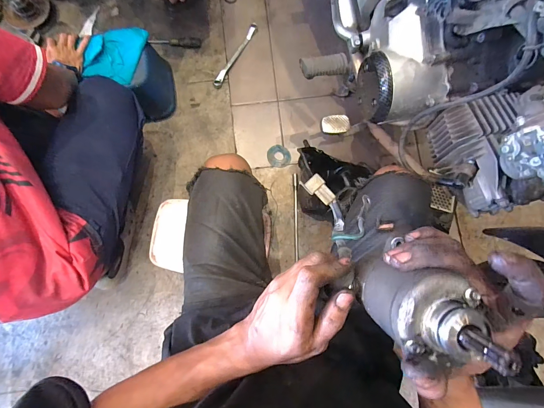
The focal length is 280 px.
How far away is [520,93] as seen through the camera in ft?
1.538

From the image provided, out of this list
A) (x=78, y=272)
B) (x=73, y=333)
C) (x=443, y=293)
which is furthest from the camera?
(x=73, y=333)

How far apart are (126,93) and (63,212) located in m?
0.287

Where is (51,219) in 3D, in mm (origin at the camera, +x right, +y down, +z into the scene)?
(-383, 26, 483)

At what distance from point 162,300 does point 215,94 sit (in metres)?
0.639

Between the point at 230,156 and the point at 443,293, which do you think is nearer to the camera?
the point at 443,293

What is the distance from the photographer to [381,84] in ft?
1.591

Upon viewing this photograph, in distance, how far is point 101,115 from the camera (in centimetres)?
55.8

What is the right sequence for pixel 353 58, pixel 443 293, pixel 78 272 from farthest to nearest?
pixel 353 58 > pixel 78 272 > pixel 443 293

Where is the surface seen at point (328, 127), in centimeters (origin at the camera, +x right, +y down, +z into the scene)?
(11.2, -15.3, 55.4)

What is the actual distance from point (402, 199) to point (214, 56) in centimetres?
76.1

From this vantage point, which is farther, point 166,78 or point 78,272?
point 166,78

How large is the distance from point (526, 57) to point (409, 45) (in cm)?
17.5

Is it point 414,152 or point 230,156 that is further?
point 414,152

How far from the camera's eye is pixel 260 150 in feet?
2.814

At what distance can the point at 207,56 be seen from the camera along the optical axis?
90.2 cm

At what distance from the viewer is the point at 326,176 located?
30.17 inches

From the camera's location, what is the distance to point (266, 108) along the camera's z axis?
0.882 meters

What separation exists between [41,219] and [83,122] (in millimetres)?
195

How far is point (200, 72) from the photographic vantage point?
2.914 feet

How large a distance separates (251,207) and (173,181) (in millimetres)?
385

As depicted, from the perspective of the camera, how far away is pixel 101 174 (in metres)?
0.546

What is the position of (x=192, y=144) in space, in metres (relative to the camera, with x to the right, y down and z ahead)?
(-0.242, -0.182, 0.849)
